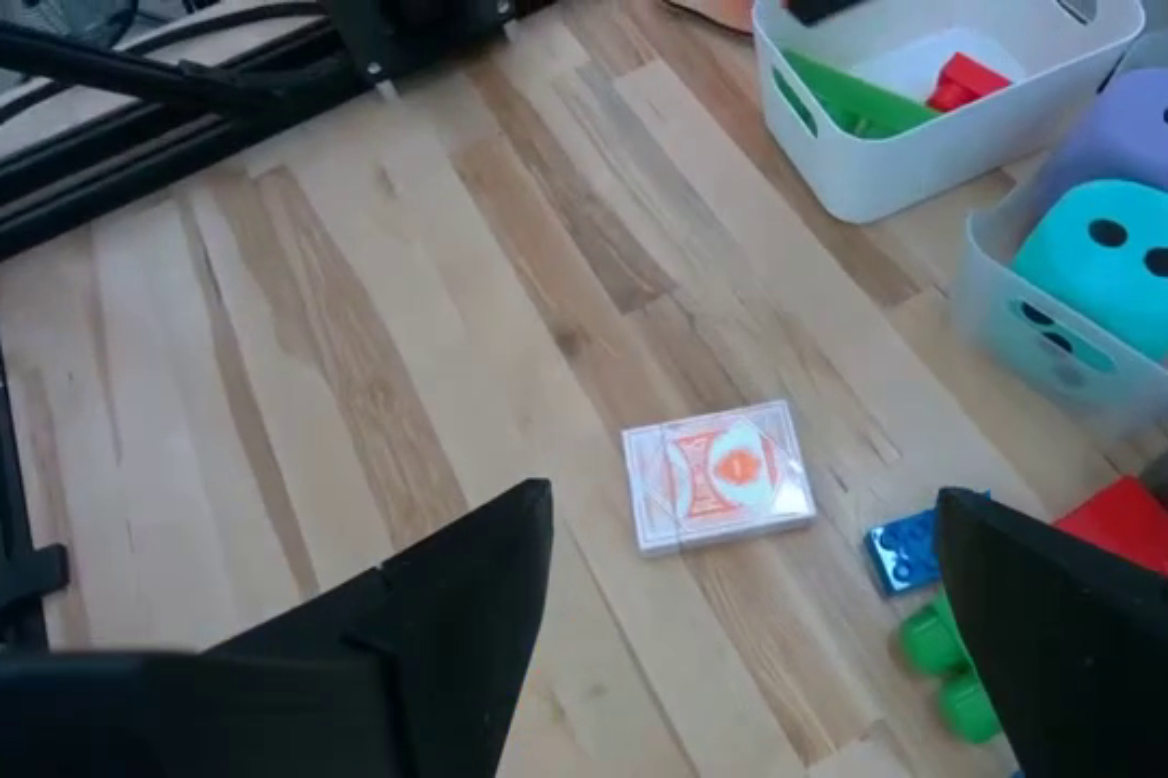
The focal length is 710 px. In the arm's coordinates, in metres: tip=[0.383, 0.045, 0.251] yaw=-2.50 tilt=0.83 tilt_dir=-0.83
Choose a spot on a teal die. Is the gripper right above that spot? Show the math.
Teal die: at (1123, 251)
Spot straight below the gripper: (759, 669)
Error right in the image ≈ 0.177 m
Error up in the image ≈ 0.174 m
Image right, in the arm's axes = (cos(yaw), sin(yaw)) = (cos(-2.50), sin(-2.50)) = (-0.801, -0.598)
Image up, in the arm's axes = (-sin(yaw), cos(yaw)) = (0.598, -0.801)
Move = error right × image right + error up × image up = 0.177 × (-0.801, -0.598) + 0.174 × (0.598, -0.801) = (-0.038, -0.245) m
Target = tip + move = (0.383, 0.045) + (-0.038, -0.245) = (0.345, -0.200) m
Length of the move = √((-0.038)² + (-0.245)²) = 0.248 m
Lined up (within 0.02 m)? 0.248 ≥ 0.02, so no
